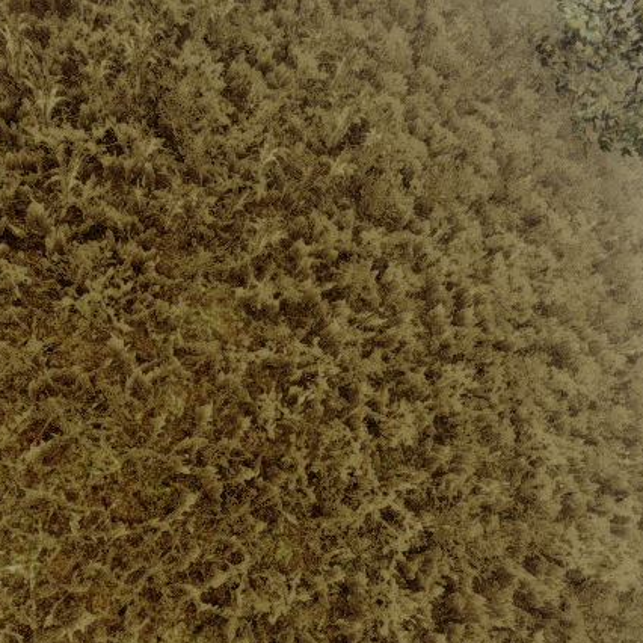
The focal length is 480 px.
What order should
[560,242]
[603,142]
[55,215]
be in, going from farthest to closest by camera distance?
[560,242] → [603,142] → [55,215]

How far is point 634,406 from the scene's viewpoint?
7.31 metres

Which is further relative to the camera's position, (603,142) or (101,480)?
(603,142)

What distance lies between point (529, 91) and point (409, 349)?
6076mm

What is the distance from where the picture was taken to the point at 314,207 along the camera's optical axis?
20.6 feet

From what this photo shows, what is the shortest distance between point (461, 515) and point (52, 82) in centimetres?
588

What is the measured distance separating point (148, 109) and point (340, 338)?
3231mm

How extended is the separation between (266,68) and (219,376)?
14.6 feet

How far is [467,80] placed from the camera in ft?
26.9

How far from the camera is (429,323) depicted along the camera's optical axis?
252 inches

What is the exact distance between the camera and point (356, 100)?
6599 mm

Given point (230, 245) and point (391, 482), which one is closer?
point (391, 482)

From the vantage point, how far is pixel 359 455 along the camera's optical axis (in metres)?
4.86

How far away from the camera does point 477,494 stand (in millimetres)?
5819

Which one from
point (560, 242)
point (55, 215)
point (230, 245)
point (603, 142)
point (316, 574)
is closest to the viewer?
point (55, 215)

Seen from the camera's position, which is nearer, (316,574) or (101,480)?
(101,480)

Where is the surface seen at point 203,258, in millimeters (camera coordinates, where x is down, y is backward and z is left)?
(-620, -4783, 1113)

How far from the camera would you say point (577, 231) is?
27.1ft

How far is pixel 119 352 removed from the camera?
15.0 ft

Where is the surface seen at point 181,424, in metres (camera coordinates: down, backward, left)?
(0.94, -4.77, 1.27)

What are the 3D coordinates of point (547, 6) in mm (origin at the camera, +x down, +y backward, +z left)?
(-7927, -11059, -5679)

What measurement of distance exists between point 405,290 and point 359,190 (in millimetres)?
1427

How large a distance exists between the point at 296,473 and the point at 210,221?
2.62 meters
